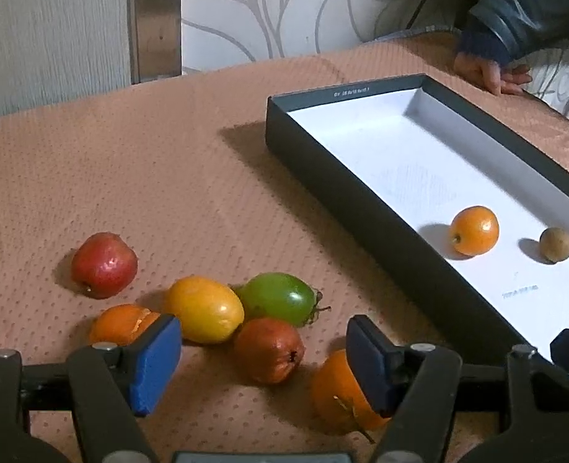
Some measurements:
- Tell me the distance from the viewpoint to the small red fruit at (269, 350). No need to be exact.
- Its depth is about 20 centimeters.
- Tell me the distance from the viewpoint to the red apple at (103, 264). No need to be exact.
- Its depth is about 22 centimeters.
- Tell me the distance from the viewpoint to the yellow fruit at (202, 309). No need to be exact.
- Its depth is about 21 centimeters.
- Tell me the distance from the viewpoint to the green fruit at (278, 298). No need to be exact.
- Its depth is about 22 centimeters.
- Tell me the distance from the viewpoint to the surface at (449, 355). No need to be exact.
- Its depth is about 10 centimeters.
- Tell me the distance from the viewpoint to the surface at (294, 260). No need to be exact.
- Its depth is about 27 centimeters.
